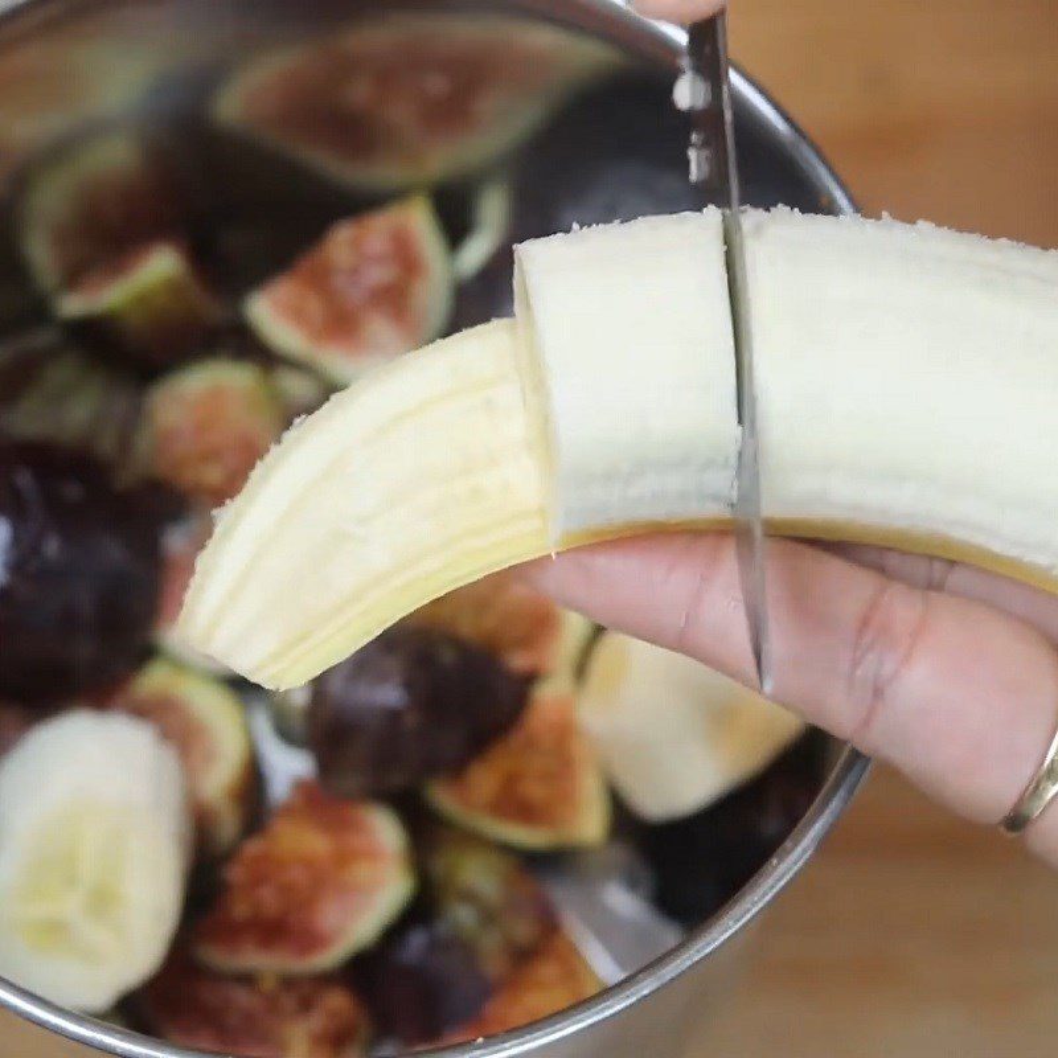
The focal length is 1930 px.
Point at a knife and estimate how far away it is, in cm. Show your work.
Position in the image: (724, 192)
Endpoints: (702, 23), (766, 694)
Span in the image = √((766 − 702)² + (694 − 23)²) = 674 px
Physical span ≈ 8.3 cm
Distance from the camera = focal length × physical span / span in the image = 1930 × 8.3 / 674 = 23.8 cm
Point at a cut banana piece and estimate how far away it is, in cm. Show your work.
Position in the image: (676, 728)
Endpoints: (583, 688), (766, 765)
Span in the image = √((766 − 583)² + (765 − 688)²) = 199 px
Physical span ≈ 3.2 cm
Distance from the camera = focal length × physical span / span in the image = 1930 × 3.2 / 199 = 31.0 cm
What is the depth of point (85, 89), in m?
0.309
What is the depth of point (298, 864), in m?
0.319
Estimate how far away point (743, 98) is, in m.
0.282
